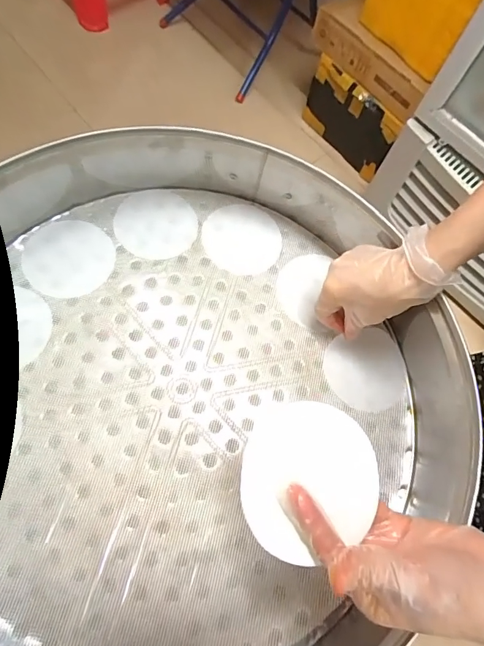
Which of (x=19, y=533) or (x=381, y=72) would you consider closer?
(x=19, y=533)

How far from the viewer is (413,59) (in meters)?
1.037

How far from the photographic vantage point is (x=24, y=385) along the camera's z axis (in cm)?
39.4

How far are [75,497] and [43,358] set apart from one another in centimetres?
13.8

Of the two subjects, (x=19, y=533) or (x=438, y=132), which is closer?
(x=19, y=533)

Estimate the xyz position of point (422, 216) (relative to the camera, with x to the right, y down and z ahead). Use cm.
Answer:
(50.5, -29.7, 112.7)

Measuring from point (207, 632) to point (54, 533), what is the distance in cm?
15.5

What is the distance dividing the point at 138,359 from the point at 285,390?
160mm

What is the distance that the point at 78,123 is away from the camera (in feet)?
4.332

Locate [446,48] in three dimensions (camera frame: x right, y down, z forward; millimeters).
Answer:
(499, -670, 984)

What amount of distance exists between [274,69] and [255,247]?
1.341 meters

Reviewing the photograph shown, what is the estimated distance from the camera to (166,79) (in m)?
1.456

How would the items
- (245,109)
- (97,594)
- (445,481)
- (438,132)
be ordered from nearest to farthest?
(97,594), (445,481), (438,132), (245,109)

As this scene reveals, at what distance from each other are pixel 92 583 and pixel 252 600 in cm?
13.8

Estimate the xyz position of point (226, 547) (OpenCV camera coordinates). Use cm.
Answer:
(-1.4, 20.2, 36.2)

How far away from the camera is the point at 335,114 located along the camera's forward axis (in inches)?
51.40

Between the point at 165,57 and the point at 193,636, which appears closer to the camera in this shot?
the point at 193,636

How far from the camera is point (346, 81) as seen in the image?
1.189 metres

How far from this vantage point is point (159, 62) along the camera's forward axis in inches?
57.90

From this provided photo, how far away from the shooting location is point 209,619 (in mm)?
343

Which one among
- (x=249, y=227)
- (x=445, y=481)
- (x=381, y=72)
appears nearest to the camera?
(x=445, y=481)

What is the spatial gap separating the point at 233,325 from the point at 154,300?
0.093m

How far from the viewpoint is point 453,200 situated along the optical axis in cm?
101.3
